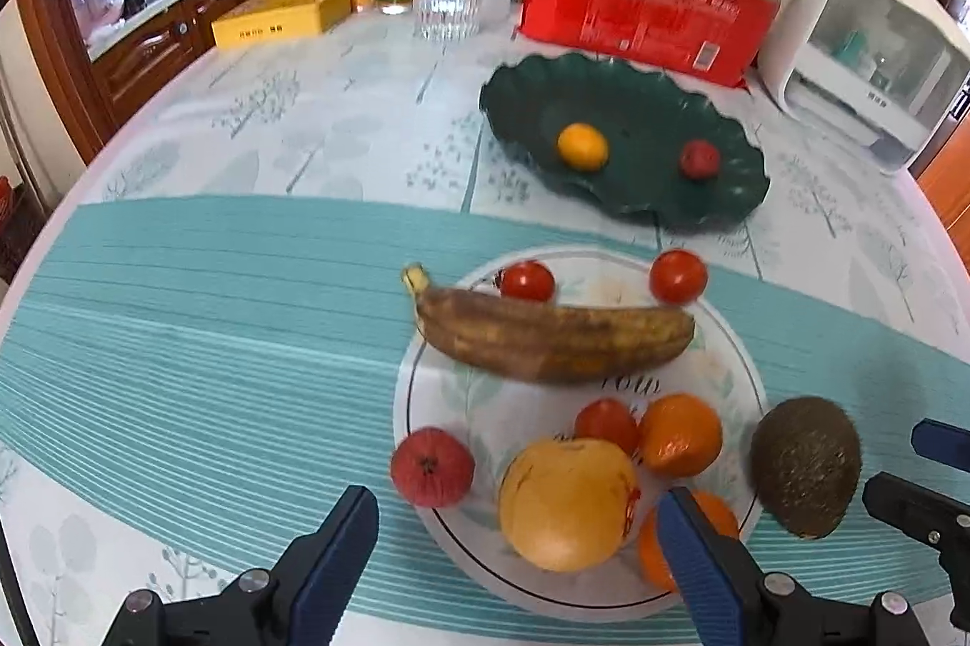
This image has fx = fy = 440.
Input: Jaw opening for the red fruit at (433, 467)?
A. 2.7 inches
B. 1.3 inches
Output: B.
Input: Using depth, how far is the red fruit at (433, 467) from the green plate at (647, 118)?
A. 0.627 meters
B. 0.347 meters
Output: B.
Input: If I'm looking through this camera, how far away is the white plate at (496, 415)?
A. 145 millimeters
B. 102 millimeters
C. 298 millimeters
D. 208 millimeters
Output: D.
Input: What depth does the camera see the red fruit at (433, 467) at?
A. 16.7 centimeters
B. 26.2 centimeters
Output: A.
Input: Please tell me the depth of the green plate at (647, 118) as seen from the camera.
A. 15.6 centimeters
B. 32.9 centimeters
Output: B.
